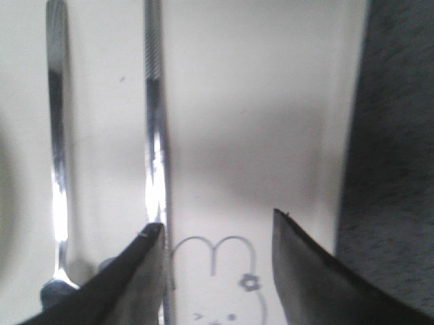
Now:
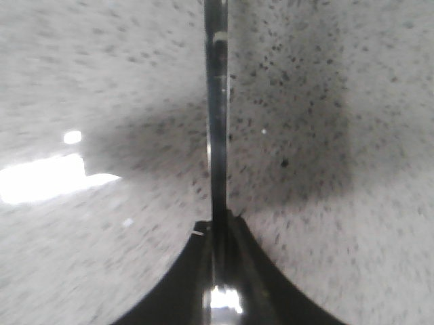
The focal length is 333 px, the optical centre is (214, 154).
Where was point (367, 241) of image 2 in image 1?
out of view
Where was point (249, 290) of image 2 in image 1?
on the gripper
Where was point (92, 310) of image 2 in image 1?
out of view
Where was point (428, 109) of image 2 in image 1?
out of view
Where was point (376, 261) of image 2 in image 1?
out of view
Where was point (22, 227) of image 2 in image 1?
out of view
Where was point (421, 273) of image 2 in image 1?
out of view
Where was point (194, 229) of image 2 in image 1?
on the gripper
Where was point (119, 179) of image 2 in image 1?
out of view
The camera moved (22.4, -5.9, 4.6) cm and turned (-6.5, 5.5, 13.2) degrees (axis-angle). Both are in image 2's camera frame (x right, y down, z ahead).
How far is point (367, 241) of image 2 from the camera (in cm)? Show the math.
Match in image 1: out of view, so can't triangulate
Estimated depth: about 16.2 cm
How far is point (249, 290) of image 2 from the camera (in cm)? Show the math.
Match in image 1: it moves with the camera, so can't triangulate
Estimated depth: about 7.3 cm
